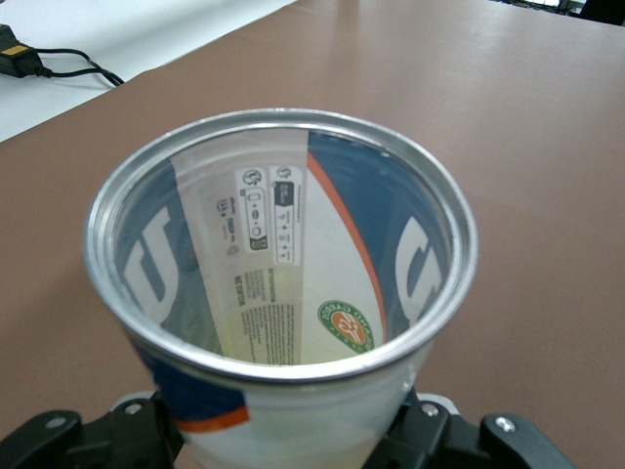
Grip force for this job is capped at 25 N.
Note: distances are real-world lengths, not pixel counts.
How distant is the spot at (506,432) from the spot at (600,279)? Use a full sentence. The Euclidean distance from the spot at (600,279) to the spot at (506,432) measures 30.8 cm.
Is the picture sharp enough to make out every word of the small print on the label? No, the small print is too soft and grainy to read in full.
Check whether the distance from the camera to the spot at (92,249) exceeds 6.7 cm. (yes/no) Yes
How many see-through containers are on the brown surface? There is one.
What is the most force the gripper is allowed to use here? 25 N
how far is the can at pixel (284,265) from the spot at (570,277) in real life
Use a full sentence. Between the spot at (570,277) and the can at pixel (284,265), the distance is 28.7 cm.
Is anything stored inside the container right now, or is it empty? It looks empty.
